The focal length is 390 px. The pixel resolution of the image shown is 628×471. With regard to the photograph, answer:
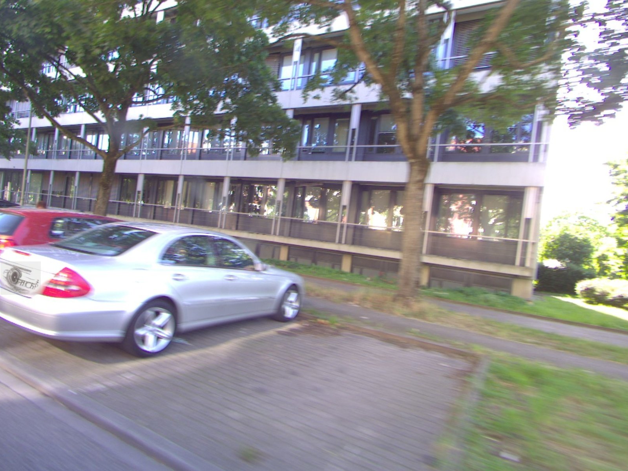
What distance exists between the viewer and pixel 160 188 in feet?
87.8

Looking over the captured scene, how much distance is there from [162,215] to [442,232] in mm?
18364

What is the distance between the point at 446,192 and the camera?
57.6ft

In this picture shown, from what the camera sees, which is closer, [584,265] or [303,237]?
[303,237]

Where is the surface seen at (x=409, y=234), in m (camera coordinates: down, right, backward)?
(-0.01, 2.10, -8.72)

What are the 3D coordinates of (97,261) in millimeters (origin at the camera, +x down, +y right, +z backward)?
(252, -2174, -3776)

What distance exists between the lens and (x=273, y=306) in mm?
6328

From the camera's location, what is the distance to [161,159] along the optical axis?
2656cm

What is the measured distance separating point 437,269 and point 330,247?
16.0ft

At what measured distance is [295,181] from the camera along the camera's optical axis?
21204 mm

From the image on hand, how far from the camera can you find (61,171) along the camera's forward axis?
32343 millimetres

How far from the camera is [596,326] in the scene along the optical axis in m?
9.69

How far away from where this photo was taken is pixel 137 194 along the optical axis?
25.8m

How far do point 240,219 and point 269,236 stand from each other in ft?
11.8

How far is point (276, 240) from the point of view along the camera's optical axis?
65.7 feet

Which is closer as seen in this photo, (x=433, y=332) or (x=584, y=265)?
(x=433, y=332)

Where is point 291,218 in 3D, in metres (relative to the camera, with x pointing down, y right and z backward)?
(-0.85, -1.19, -19.84)

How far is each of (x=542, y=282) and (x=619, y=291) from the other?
7.63 meters

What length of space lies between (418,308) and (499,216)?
34.6ft

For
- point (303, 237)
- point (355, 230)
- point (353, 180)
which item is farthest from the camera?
point (303, 237)

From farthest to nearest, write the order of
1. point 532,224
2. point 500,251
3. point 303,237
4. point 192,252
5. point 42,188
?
1. point 42,188
2. point 303,237
3. point 500,251
4. point 532,224
5. point 192,252

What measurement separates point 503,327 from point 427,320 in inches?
56.6

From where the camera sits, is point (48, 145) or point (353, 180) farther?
point (48, 145)
